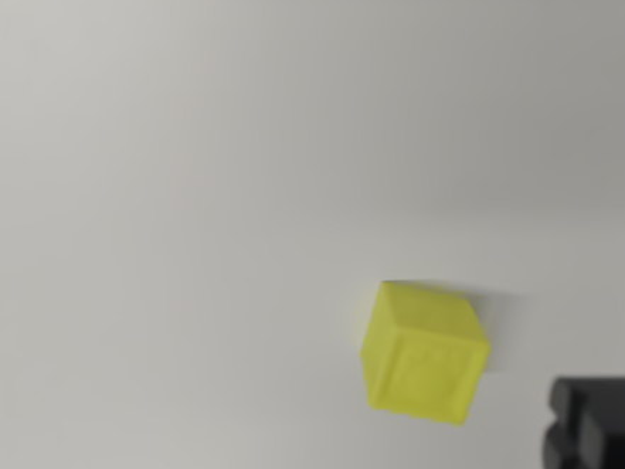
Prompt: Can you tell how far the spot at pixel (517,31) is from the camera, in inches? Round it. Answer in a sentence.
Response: The z-distance from the camera to the spot at pixel (517,31) is 15 in.

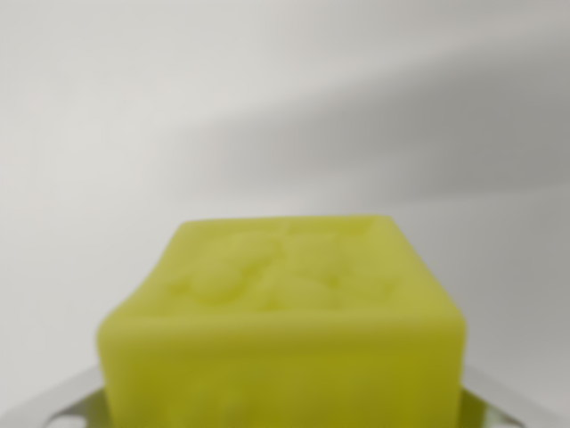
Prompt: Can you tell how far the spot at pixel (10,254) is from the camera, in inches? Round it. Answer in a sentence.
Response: The z-distance from the camera to the spot at pixel (10,254) is 10 in.

